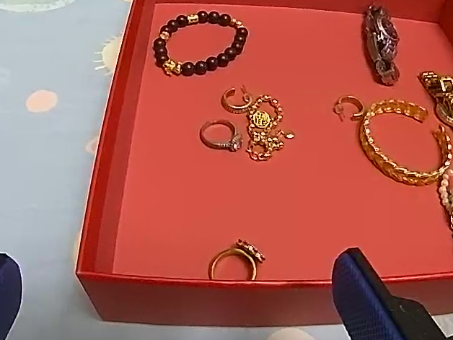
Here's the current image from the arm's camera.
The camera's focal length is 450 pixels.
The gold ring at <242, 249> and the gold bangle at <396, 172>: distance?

0.097 m

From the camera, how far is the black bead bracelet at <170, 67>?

0.272 m

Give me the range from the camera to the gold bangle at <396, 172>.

0.219 m

